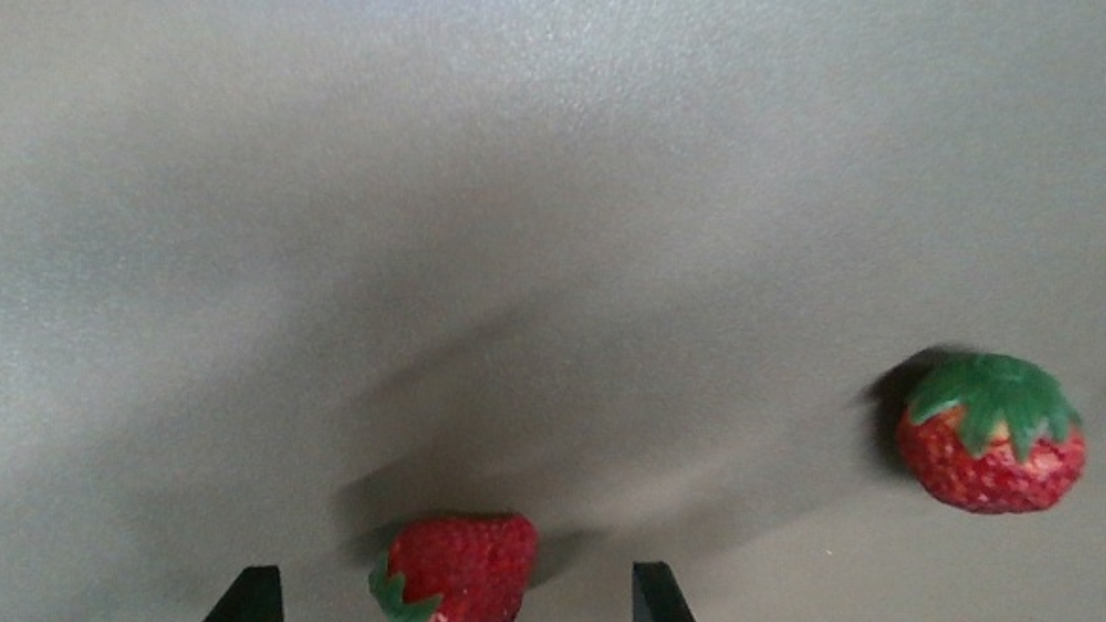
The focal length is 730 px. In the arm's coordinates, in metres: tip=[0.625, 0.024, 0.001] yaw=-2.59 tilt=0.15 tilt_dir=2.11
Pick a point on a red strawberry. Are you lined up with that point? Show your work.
Red strawberry: at (449, 583)
Spot straight below the gripper: (457, 586)
Gap right in the image ≈ 0.000 m
Gap up in the image ≈ 0.012 m
Image right, in the arm's axes = (cos(yaw), sin(yaw)) = (cos(-2.59), sin(-2.59)) = (-0.852, -0.524)
Image up, in the arm's axes = (-sin(yaw), cos(yaw)) = (0.524, -0.852)
Move = gap right × image right + gap up × image up = 0.000 × (-0.852, -0.524) + 0.012 × (0.524, -0.852) = (0.006, -0.010) m
Goal = tip + move = (0.625, 0.024) + (0.006, -0.010) = (0.631, 0.014) m
Length of the move = √(0.006² + (-0.010)²) = 0.012 m
Lined up (within 0.02 m)? 0.012 < 0.02, so yes
